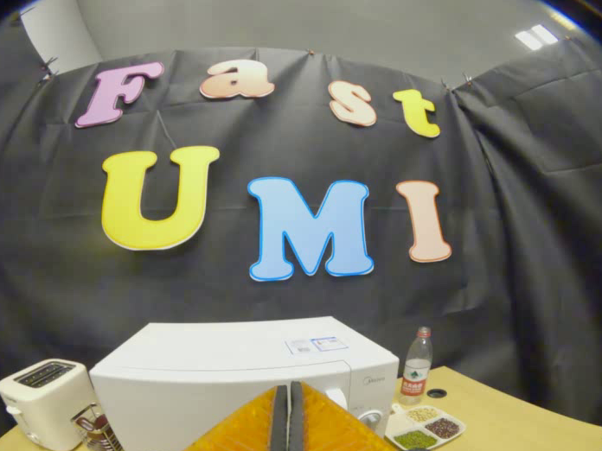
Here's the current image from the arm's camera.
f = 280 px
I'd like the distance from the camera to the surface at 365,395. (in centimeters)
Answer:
30.8
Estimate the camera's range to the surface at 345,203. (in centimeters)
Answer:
81.3
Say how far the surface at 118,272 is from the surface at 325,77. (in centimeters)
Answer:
105.4
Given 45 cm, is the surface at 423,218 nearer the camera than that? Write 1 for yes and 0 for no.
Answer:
0
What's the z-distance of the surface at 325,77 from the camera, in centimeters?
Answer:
95.4
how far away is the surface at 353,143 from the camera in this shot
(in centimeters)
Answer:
90.1
